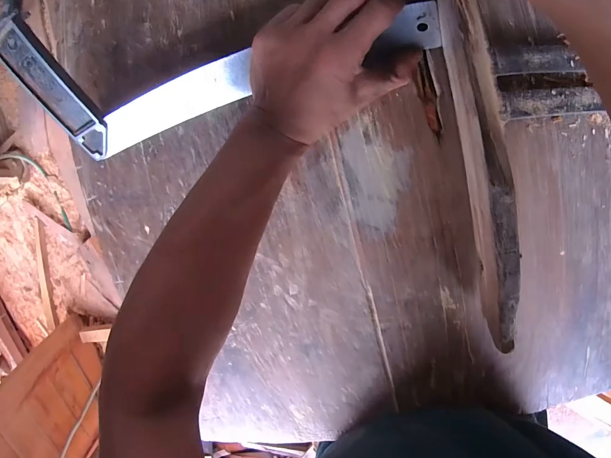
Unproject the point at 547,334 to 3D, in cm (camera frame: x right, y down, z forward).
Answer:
(24.0, 10.5, 30.3)

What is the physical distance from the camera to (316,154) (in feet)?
1.004

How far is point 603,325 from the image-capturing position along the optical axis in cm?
28.7

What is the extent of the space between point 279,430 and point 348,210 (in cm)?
29.4

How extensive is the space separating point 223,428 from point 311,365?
0.186 m

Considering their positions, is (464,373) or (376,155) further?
(464,373)

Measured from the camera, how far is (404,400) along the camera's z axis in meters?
0.361

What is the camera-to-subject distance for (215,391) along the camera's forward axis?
0.413m

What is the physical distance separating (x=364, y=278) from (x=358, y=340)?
0.223 feet

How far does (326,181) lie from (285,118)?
77 millimetres

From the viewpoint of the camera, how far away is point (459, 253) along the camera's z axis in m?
0.303

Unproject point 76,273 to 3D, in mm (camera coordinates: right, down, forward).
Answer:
(-1214, 201, 1664)

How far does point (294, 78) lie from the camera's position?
0.230 metres

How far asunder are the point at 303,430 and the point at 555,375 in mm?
306

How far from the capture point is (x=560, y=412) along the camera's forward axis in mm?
1346

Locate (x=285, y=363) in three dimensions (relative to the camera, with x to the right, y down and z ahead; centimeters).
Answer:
(-2.4, 14.1, 37.5)

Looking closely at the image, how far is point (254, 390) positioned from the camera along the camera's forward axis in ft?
1.308

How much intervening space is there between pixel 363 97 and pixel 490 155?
105 mm

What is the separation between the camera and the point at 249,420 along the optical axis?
0.419 metres
